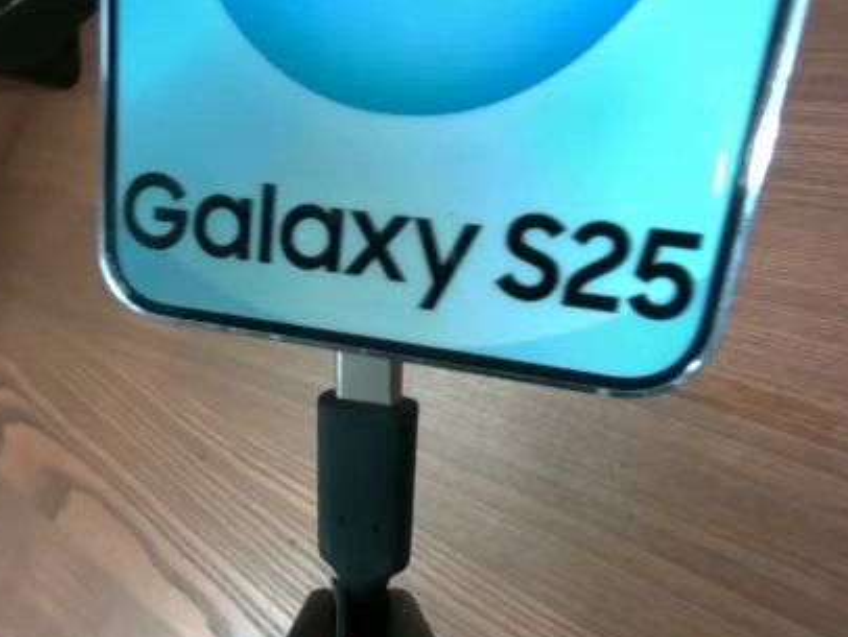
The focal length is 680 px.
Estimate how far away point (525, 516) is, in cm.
35.7
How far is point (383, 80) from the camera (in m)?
0.068
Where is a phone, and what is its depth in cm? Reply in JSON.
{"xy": [433, 178], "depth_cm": 6.9}
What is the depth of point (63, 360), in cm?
61.9
